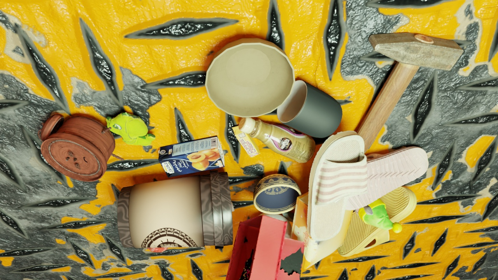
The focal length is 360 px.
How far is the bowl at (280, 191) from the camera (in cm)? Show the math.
Endpoints: (253, 194), (301, 194)
Physical size ≈ 11.3 cm
Apparent size = 301 - 253 = 48 px
Depth = focal length × physical size / apparent size = 360 × 11.3 / 48 = 84.8 cm
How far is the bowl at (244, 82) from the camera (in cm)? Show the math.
Endpoints: (205, 78), (294, 78)
Physical size ≈ 15.5 cm
Apparent size = 294 - 205 = 89 px
Depth = focal length × physical size / apparent size = 360 × 15.5 / 89 = 62.7 cm
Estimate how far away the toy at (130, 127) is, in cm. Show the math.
Endpoints: (115, 116), (150, 144)
Physical size ≈ 8.9 cm
Apparent size = √((150 - 115)² + (144 - 116)²) = 45 px
Depth = focal length × physical size / apparent size = 360 × 8.9 / 45 = 71.2 cm
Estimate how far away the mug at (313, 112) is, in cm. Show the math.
Endpoints: (286, 98), (338, 125)
Physical size ≈ 11.2 cm
Apparent size = √((338 - 286)² + (125 - 98)²) = 59 px
Depth = focal length × physical size / apparent size = 360 × 11.2 / 59 = 68.3 cm
